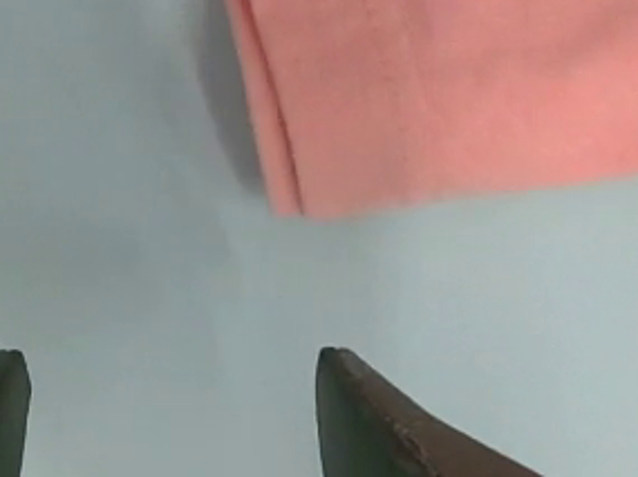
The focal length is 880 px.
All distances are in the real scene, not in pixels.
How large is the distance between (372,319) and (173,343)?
4.5 cm

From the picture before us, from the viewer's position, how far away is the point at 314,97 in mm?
171

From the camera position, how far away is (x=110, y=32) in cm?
16.8

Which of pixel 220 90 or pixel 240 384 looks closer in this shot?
pixel 220 90

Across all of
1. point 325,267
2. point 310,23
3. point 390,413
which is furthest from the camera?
point 325,267

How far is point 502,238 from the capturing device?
185mm

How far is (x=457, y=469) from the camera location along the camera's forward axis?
3.69 inches

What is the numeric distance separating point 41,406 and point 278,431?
57mm

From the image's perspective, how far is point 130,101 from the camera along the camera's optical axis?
0.568ft

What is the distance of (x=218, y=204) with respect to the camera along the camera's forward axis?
18.1 cm

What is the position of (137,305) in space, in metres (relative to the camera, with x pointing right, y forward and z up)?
(-0.041, 0.190, -0.015)

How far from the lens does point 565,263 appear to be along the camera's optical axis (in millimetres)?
187

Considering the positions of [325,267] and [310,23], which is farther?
[325,267]

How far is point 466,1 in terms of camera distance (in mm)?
166

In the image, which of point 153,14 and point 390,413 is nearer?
point 390,413

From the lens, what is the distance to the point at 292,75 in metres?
0.17

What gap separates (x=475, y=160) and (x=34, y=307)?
0.329 ft

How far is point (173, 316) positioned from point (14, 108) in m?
0.06

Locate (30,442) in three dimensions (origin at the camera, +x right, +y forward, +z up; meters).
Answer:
(-0.071, 0.204, -0.050)

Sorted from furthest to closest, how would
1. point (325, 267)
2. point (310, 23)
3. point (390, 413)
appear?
point (325, 267), point (310, 23), point (390, 413)

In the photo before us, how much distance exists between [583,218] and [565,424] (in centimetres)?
4.8

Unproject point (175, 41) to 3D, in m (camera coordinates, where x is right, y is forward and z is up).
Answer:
(-0.029, 0.169, 0.039)

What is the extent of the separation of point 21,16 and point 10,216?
0.04m
